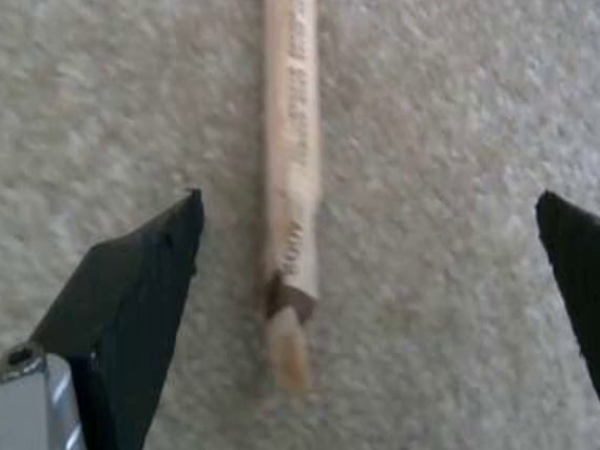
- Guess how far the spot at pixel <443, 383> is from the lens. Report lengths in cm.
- 13.3 centimeters
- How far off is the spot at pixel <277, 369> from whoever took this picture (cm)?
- 11.6 centimeters
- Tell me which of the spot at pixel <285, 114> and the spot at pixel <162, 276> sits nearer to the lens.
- the spot at pixel <162, 276>
